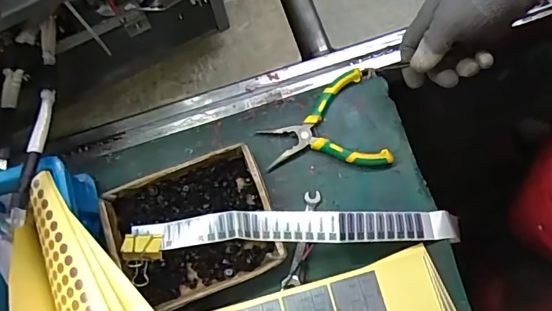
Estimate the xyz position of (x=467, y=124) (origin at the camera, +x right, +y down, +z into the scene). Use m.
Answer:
(0.474, -0.076, 1.132)

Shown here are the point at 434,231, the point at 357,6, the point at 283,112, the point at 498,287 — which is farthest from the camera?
the point at 498,287

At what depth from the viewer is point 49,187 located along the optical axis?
46.4 centimetres

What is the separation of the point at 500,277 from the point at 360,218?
2.748ft

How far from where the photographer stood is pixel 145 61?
1.970 ft

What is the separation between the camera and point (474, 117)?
1.12 m

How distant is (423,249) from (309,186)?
14.5 cm

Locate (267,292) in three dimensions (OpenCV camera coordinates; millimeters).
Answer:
(-10, 151, 511)

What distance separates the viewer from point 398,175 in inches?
20.94

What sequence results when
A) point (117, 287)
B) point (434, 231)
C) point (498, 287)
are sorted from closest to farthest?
point (117, 287), point (434, 231), point (498, 287)

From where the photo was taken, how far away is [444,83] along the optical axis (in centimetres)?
45.5

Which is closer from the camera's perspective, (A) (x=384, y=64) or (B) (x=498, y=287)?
(A) (x=384, y=64)

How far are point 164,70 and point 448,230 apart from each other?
400 mm

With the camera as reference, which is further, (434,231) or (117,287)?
(434,231)

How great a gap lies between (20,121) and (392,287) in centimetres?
51.0

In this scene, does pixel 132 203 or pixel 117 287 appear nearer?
pixel 117 287

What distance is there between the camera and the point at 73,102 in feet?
1.91

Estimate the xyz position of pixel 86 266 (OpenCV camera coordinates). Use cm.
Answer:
(-17.6, 10.3, 43.3)

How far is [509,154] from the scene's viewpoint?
114.2cm

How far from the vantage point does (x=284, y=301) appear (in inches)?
19.90

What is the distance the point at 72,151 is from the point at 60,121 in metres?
0.04

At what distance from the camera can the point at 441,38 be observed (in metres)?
0.42

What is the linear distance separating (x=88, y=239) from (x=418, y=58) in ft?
1.20
